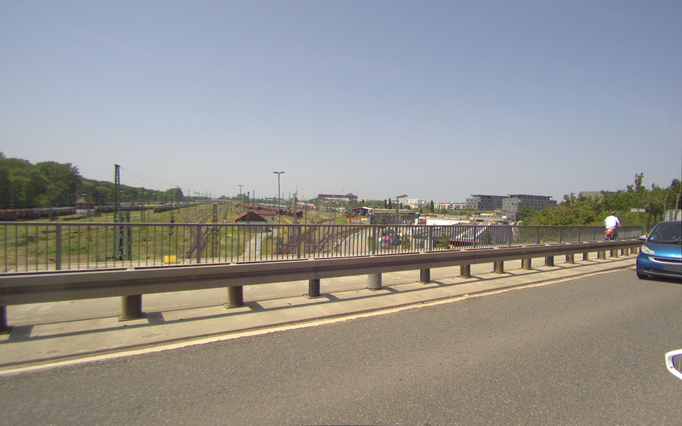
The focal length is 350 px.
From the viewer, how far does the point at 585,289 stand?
24.1 feet

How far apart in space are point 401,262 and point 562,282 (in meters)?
4.34

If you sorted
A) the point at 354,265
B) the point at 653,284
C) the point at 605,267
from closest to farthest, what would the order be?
the point at 354,265 → the point at 653,284 → the point at 605,267

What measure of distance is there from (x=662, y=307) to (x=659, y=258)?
4.50 metres

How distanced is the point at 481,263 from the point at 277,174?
26.4 meters

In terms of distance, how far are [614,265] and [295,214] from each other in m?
51.4

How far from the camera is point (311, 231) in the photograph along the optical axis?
29.4ft

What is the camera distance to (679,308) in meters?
5.83

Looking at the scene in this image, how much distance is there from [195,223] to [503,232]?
11.5m

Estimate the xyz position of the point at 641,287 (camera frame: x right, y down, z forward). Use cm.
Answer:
(649, 150, 761)

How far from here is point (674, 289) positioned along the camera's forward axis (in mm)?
7416

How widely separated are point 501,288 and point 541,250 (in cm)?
319

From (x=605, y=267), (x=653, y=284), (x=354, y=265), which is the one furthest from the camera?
(x=605, y=267)

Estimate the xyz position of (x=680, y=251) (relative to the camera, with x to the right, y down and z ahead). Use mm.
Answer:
(8810, 905, 9155)

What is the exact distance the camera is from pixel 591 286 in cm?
778

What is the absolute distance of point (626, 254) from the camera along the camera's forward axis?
536 inches

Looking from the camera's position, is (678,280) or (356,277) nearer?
(356,277)

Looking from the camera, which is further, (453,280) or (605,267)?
(605,267)

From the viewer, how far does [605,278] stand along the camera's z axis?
8.88 metres

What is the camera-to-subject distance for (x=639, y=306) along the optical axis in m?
6.00

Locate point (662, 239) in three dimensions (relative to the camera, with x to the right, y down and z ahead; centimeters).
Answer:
(882, 65, 969)

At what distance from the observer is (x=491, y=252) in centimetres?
830

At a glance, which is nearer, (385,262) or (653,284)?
(385,262)
